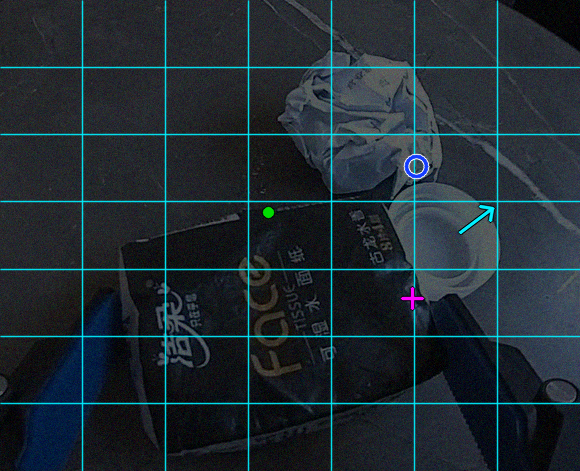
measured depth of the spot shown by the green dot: 5in.
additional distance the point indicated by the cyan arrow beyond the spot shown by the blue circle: 1in.
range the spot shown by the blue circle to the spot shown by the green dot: 2in.
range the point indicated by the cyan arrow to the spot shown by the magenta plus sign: 3in.
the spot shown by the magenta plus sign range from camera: 4in.
